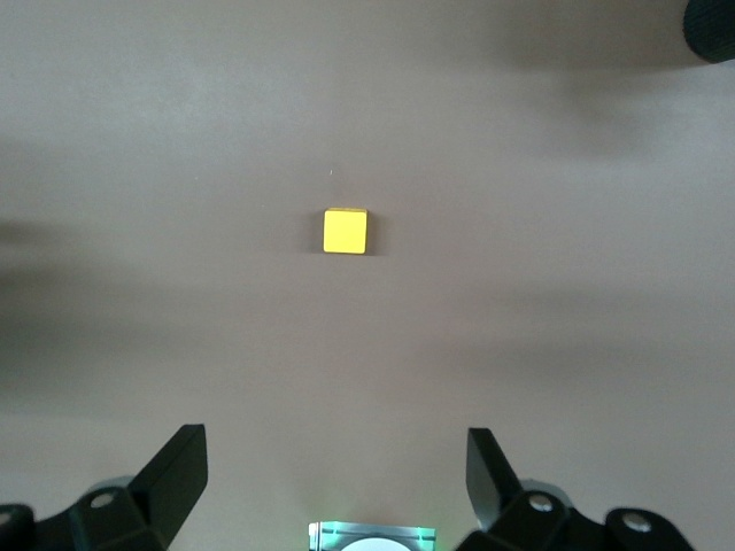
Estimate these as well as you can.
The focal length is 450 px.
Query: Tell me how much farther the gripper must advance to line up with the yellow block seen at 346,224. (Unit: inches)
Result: 14.8 inches
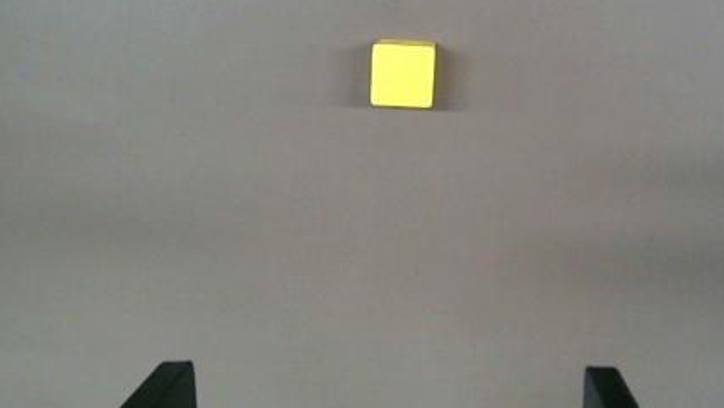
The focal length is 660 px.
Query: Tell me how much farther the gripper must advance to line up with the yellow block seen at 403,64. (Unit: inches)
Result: 14.8 inches
